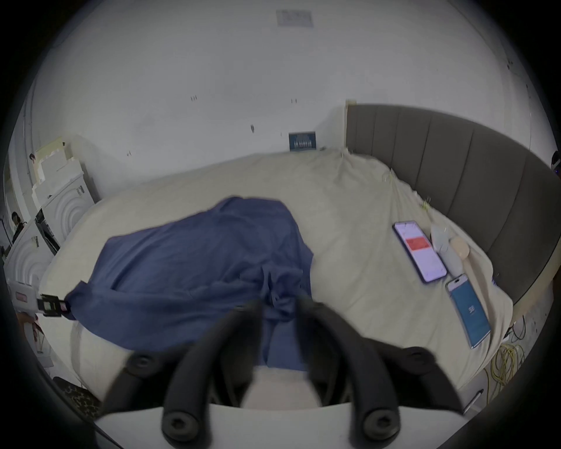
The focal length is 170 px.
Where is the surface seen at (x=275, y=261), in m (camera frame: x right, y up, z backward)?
(-0.009, -0.065, -0.290)

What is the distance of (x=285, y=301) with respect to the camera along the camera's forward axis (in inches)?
9.23

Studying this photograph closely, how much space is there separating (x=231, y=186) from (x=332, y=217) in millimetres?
389

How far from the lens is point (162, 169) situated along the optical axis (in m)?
0.962

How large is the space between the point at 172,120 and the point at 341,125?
1.118 m

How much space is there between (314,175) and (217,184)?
382 millimetres

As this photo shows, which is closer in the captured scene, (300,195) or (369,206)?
(369,206)

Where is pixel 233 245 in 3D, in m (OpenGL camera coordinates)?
(-0.102, -0.044, -0.341)

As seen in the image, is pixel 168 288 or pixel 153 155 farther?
pixel 153 155

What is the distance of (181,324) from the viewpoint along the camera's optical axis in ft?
0.690

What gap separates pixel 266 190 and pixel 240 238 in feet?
0.756

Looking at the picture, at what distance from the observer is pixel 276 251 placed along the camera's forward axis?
0.306m

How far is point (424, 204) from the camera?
352mm

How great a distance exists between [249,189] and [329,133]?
77.8 centimetres

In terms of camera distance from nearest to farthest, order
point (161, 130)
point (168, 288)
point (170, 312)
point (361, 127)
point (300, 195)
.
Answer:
point (170, 312) < point (168, 288) < point (300, 195) < point (361, 127) < point (161, 130)

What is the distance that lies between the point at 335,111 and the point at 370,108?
1.182 ft

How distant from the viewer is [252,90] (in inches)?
30.09

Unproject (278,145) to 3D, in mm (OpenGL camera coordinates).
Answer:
(-16, 514, -995)

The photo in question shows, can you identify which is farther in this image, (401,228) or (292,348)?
(401,228)

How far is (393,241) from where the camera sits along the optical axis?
0.305 meters

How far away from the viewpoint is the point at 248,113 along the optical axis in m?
0.852

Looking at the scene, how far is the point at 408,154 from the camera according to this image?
42.4cm

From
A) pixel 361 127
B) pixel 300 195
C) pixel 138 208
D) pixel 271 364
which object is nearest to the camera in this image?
pixel 271 364
